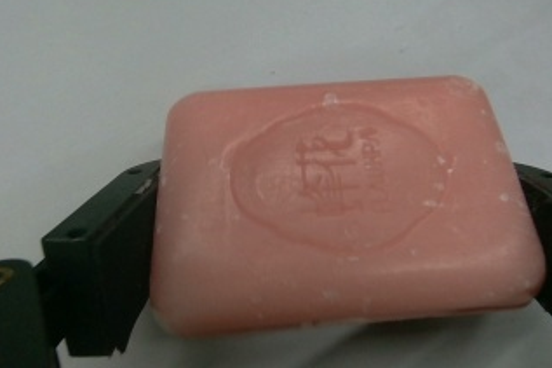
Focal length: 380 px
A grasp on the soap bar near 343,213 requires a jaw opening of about 5 cm.
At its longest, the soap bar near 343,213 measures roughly 7 cm.
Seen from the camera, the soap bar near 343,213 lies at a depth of 7 cm.
